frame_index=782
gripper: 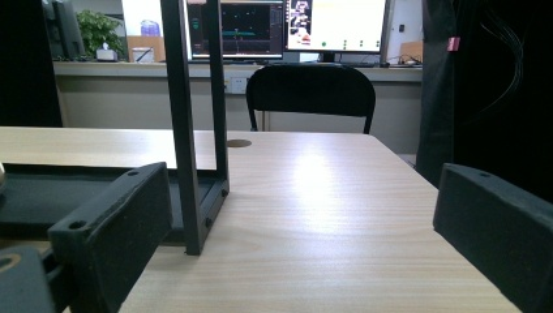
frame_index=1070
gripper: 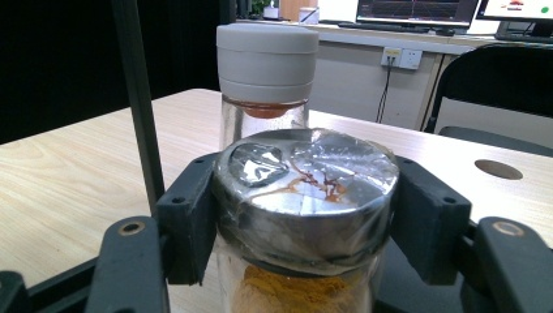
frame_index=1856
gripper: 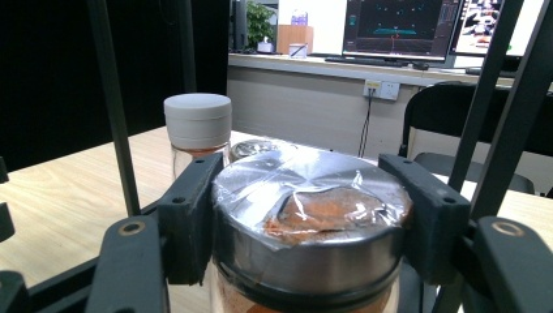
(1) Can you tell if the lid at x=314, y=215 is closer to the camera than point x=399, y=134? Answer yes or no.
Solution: yes
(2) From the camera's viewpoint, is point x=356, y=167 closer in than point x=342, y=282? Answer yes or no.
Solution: no
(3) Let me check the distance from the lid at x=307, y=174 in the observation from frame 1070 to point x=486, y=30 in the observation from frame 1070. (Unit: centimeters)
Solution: 187.7 cm
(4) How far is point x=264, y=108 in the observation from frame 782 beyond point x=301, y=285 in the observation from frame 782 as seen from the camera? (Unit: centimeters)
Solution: 84.8 cm
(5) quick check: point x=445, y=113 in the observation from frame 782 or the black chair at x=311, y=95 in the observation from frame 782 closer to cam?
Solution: the black chair at x=311, y=95 in the observation from frame 782
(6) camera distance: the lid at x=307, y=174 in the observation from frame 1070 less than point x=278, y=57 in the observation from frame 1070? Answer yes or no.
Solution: yes
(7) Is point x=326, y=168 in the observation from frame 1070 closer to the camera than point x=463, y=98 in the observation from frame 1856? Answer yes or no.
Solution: yes
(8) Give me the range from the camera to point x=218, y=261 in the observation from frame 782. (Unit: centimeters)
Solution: 19.6 cm
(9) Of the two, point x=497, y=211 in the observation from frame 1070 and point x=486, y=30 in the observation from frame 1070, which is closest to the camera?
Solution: point x=497, y=211 in the observation from frame 1070
